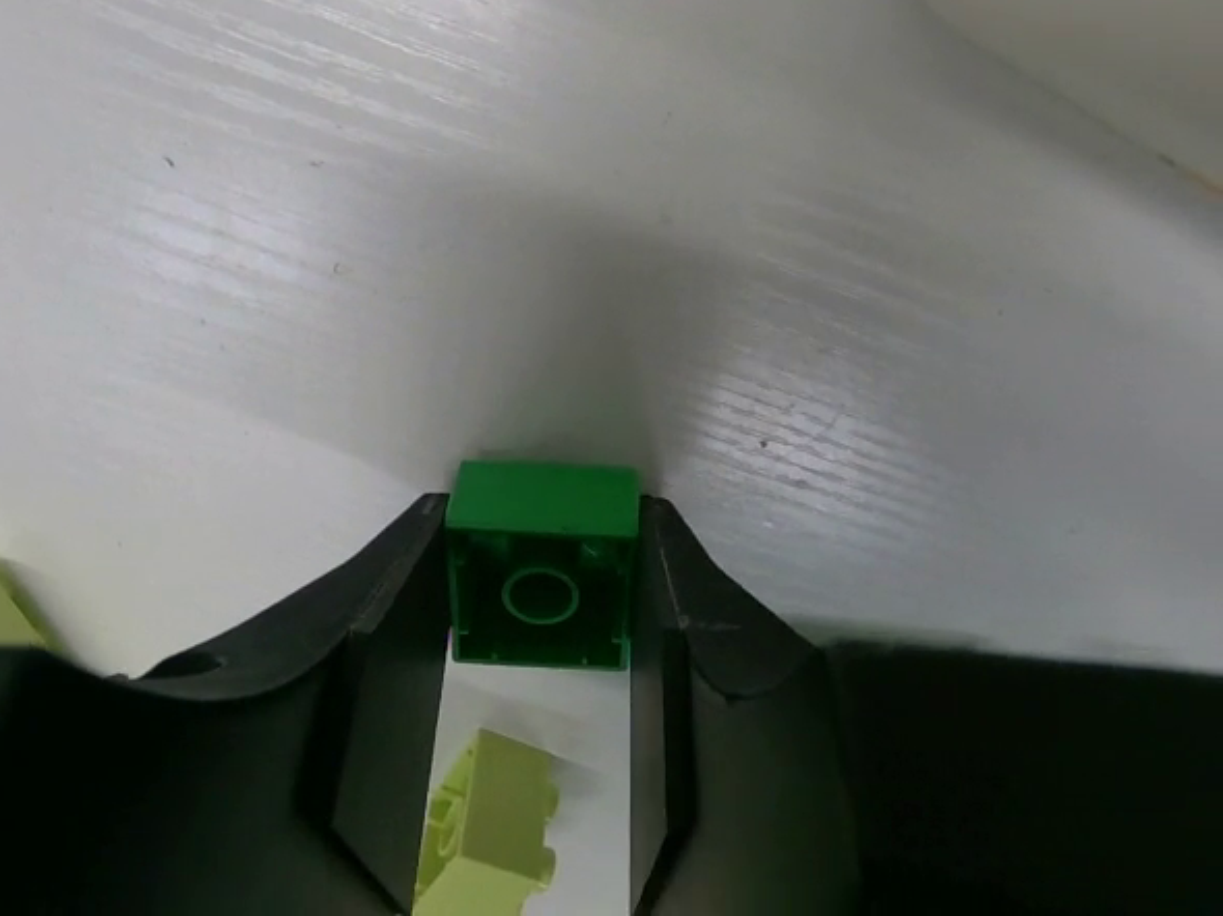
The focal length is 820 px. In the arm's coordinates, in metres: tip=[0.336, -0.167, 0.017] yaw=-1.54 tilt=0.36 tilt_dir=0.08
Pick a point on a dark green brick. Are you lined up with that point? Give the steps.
Dark green brick: pixel (544, 562)
Going straight down, the gripper lands at: (526, 517)
Error right in the image ≈ 0.004 m
Error up in the image ≈ -0.001 m
Image right, in the arm's axes = (cos(yaw), sin(yaw)) = (cos(-1.54), sin(-1.54)) = (0.031, -1.000)
Image up, in the arm's axes = (-sin(yaw), cos(yaw)) = (1.000, 0.031)
Move = error right · image right + error up · image up = 0.004 · (0.031, -1.000) + (-0.001) · (1.000, 0.031) = (-0.001, -0.004) m
New position = tip + move = (0.336, -0.167) + (-0.001, -0.004) = (0.335, -0.171) m
Length of the move = √((-0.001)² + (-0.004)²) = 0.004 m
Lined up (within 0.02 m)? 0.004 < 0.02, so yes
